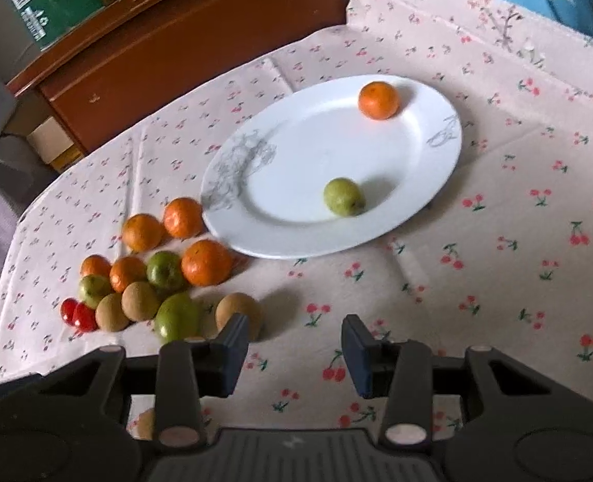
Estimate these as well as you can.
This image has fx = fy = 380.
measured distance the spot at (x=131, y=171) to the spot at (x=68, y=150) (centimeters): 32
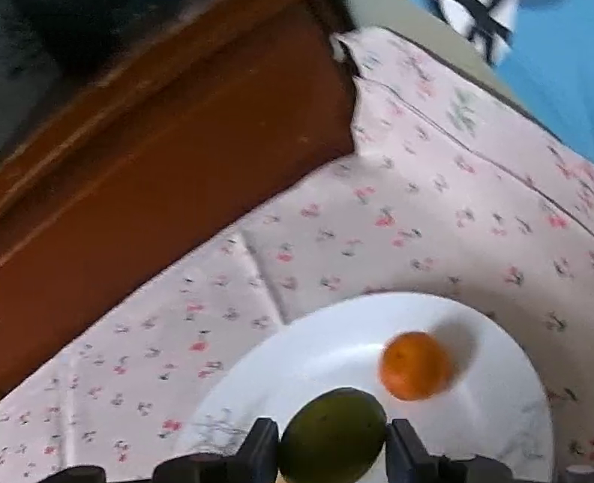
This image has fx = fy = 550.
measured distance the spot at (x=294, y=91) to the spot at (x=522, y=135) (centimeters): 23
